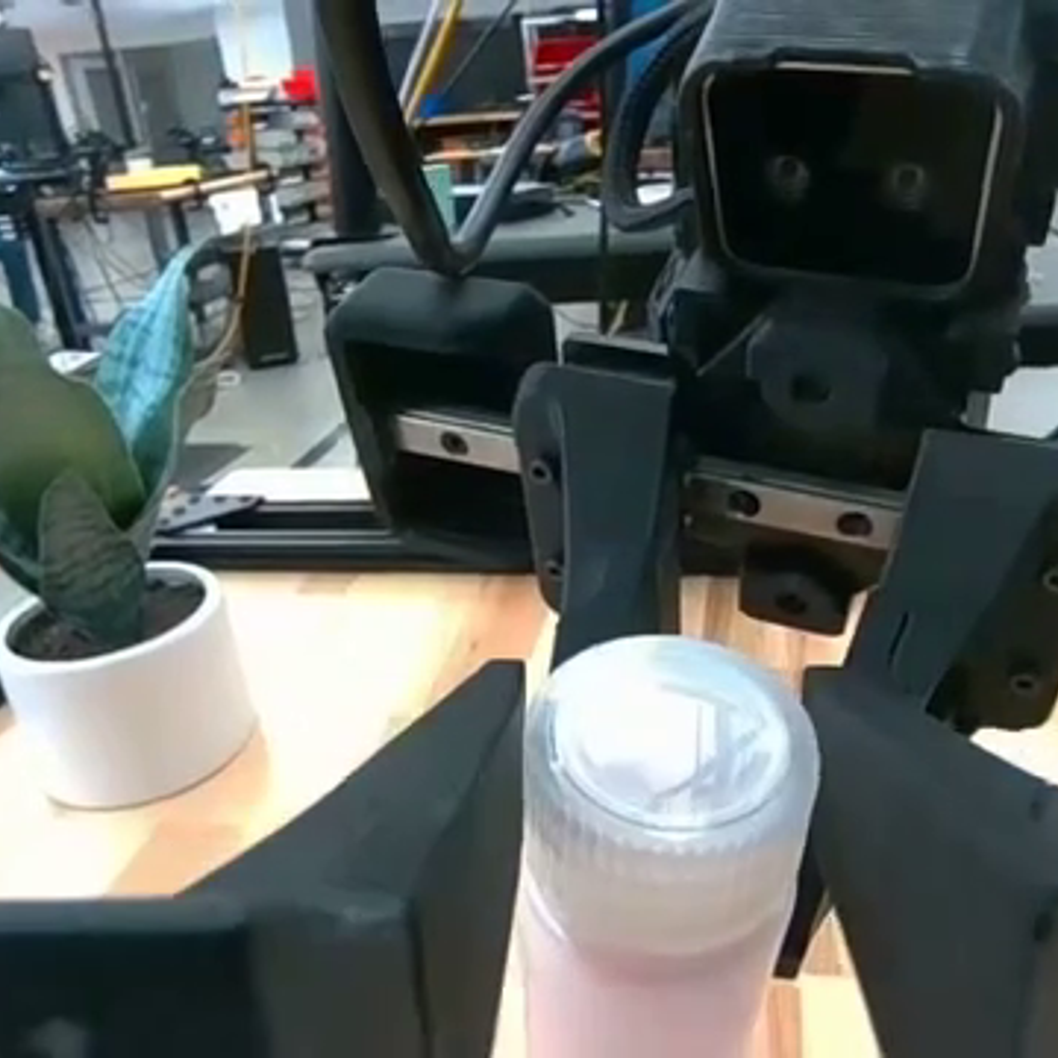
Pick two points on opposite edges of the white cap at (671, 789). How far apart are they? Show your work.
True span ≈ 3.4 cm
Edges: (671, 636), (671, 953)
Span in pixels = 953 − 636 = 317 px
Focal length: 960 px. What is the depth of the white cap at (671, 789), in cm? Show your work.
Depth = focal length × true span ÷ span in pixels = 960 × 3.4 ÷ 317 = 10.3 cm
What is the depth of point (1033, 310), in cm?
81.3
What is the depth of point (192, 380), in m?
0.414
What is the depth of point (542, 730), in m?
0.102
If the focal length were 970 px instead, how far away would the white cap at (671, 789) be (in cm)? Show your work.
Depth = focal length × true span ÷ span in pixels = 970 × 3.4 ÷ 317 = 10.4 cm
